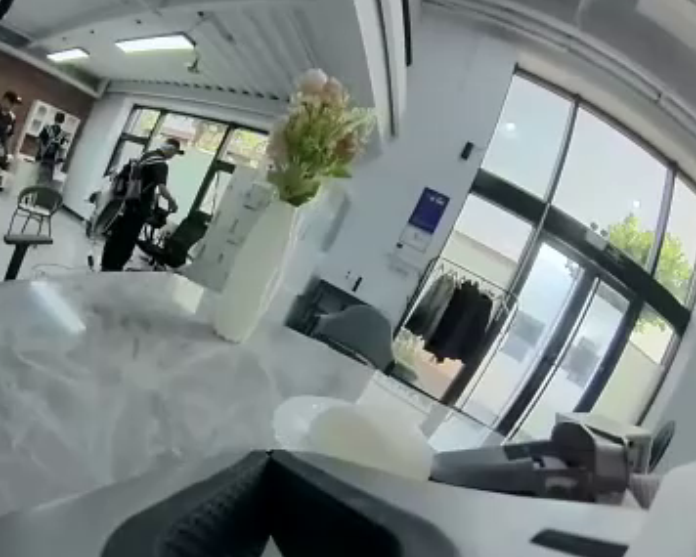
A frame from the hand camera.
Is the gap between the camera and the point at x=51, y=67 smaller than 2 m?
no
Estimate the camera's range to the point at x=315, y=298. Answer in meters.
approximately 3.22 m
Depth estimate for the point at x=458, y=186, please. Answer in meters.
approximately 3.33 m
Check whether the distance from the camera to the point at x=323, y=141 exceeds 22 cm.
yes
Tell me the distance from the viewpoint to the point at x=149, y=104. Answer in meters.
approximately 4.06 m
